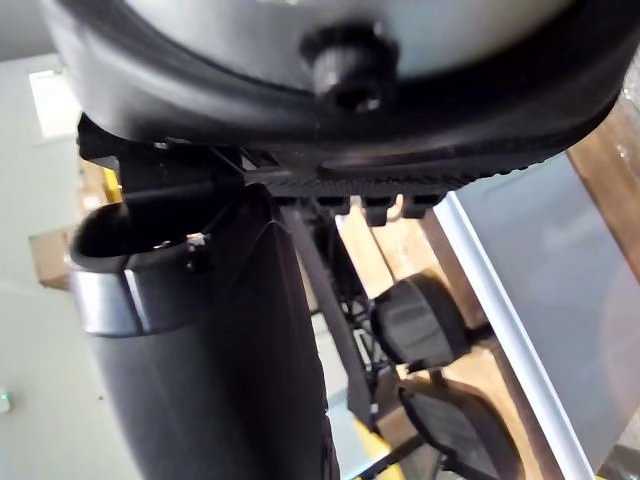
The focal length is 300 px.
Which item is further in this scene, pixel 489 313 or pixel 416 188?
pixel 489 313

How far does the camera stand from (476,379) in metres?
0.458

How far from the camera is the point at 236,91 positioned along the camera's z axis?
4.9 centimetres

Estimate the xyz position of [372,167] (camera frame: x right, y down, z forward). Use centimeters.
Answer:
(1.0, -1.7, 6.6)

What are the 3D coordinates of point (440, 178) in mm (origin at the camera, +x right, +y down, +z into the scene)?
(29, -17, 75)

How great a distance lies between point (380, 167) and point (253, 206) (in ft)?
0.094

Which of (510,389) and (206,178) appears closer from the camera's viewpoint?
(206,178)

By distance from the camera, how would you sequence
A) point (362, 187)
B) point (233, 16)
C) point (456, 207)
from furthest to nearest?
point (456, 207)
point (362, 187)
point (233, 16)

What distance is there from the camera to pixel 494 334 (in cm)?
41.7

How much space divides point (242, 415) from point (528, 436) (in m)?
0.534

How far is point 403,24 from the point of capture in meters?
0.044

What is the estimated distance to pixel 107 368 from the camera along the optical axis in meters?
0.049

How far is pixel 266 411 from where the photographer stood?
0.207 feet

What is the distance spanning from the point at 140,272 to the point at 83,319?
0.043ft

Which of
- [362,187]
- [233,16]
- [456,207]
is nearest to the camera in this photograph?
[233,16]

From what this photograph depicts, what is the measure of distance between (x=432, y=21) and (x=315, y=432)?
3.78 inches

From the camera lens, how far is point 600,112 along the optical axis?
6.1 centimetres

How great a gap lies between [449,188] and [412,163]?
25mm

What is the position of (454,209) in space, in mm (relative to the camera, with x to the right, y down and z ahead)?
(162, -45, 378)

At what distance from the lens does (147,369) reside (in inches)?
1.94

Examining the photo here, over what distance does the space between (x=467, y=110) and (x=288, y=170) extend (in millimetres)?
38

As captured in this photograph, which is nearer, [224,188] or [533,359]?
[224,188]

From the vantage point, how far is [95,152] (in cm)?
6.3
